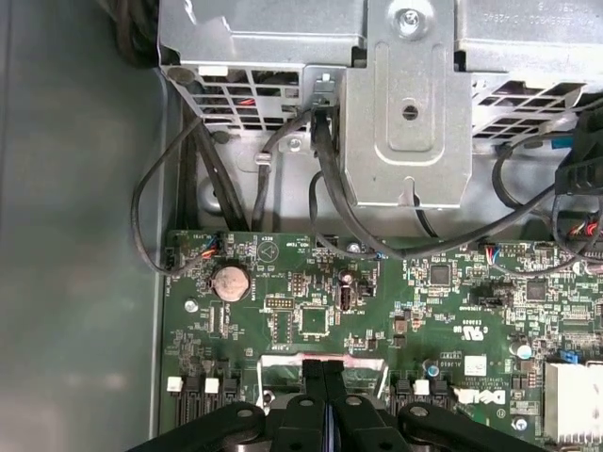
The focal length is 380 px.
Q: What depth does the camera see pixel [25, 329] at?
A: about 10.8 cm
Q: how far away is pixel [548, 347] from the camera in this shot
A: about 22.0 cm
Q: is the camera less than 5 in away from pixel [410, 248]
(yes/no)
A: no
